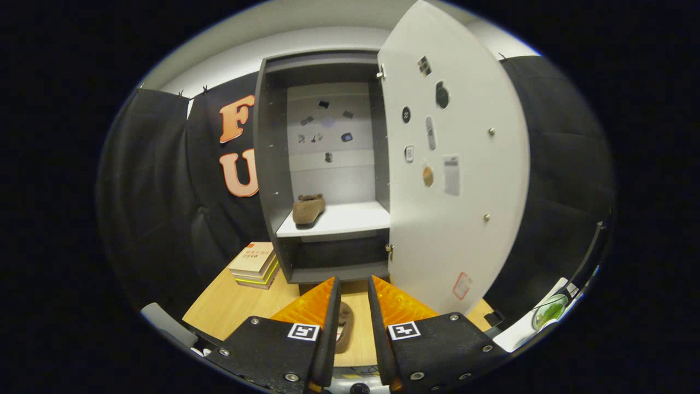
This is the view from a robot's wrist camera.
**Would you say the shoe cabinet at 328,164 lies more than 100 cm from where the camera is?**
Nope

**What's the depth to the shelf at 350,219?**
About 55.5 cm

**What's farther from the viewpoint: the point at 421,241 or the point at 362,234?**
The point at 362,234

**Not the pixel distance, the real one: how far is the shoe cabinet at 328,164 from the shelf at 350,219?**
About 29.1 cm

